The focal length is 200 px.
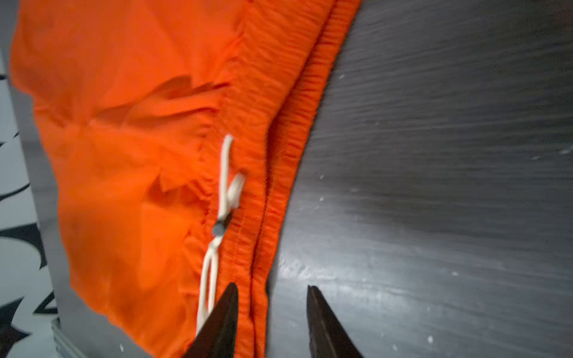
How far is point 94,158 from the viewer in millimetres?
235

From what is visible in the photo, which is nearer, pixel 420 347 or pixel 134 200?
pixel 420 347

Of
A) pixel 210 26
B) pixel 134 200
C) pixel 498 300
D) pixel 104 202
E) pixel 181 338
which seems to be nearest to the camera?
pixel 498 300

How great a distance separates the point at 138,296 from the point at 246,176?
0.228 metres

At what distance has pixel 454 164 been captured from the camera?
10.0cm

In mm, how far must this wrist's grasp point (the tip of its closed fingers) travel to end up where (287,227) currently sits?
62

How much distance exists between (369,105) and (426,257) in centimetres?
8.6

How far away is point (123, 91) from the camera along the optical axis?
0.639 ft

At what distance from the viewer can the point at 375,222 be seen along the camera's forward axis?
0.122m

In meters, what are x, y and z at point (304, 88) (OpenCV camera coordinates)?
(0.019, -0.054, 0.125)

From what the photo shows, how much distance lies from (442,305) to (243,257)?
125 millimetres

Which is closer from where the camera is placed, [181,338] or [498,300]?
[498,300]

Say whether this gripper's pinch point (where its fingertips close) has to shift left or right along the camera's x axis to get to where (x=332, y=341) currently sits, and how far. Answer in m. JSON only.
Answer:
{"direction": "right", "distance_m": 0.019}

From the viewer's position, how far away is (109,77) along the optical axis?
0.672ft

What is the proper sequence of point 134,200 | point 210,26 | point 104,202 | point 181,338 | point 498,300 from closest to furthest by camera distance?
point 498,300, point 210,26, point 181,338, point 134,200, point 104,202

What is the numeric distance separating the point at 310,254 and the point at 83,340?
1.946ft

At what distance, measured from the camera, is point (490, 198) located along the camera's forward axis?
3.79 inches

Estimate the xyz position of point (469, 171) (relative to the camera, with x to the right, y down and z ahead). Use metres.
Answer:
(0.096, -0.004, 0.098)

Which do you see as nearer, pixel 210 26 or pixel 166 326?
pixel 210 26

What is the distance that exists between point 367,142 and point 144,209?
194 millimetres

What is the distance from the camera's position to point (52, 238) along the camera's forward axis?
17.14 inches

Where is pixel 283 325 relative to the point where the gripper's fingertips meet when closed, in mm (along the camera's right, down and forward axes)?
(9, 63, 73)

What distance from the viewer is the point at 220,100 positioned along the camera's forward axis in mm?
137

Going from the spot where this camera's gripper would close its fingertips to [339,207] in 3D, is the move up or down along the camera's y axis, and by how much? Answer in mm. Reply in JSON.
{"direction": "up", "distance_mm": 34}

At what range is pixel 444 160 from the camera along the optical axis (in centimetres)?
10.2

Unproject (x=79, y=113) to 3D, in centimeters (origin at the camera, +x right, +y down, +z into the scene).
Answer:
(-22.8, -7.4, 23.5)

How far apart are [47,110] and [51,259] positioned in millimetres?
401
